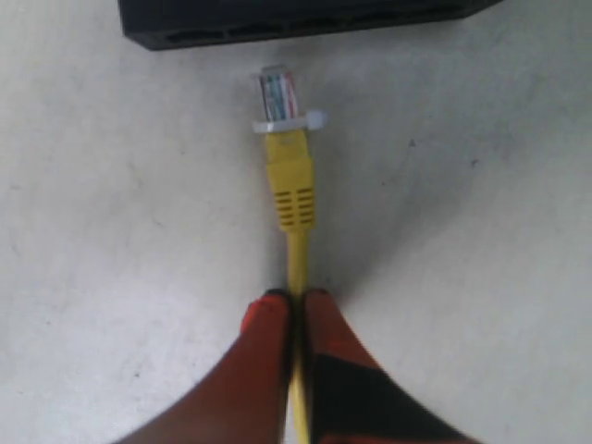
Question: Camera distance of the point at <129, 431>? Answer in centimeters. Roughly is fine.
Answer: ~13 centimeters

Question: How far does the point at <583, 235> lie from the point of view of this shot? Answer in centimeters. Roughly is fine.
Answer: ~13 centimeters

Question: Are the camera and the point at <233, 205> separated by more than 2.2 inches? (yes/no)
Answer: yes

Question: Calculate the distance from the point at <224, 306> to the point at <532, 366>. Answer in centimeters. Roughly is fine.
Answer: ~9 centimeters

